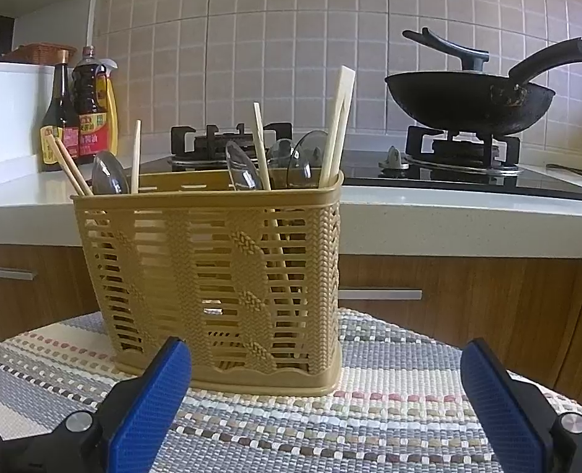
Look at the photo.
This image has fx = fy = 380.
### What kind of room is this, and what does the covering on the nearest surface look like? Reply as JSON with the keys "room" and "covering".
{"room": "kitchen", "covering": "woven-looking, with multicoloured stripes"}

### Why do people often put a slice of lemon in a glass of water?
It gives the water a fresh, slightly sour taste.

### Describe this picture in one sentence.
A tan plastic basket holding spoons and chopsticks stands on a striped covering between two gripper fingers, with a black pan on a gas stove and some bottles on the counter behind it.

### Of the white counter seen at [454, 221] and point [143, 199], which lies nearer to the camera?
Point [143, 199]

